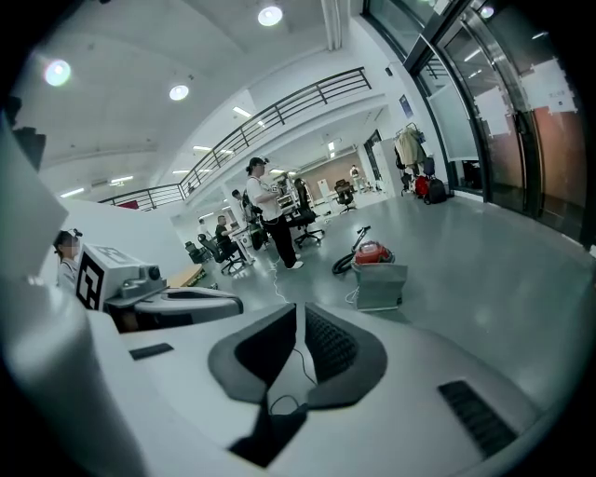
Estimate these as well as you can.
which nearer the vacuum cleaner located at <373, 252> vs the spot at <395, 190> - The vacuum cleaner located at <373, 252>.
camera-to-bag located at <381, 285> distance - 0.8 m.
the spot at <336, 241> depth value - 2.4 m.
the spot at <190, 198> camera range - 4.7 m.
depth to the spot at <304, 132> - 3.2 m.
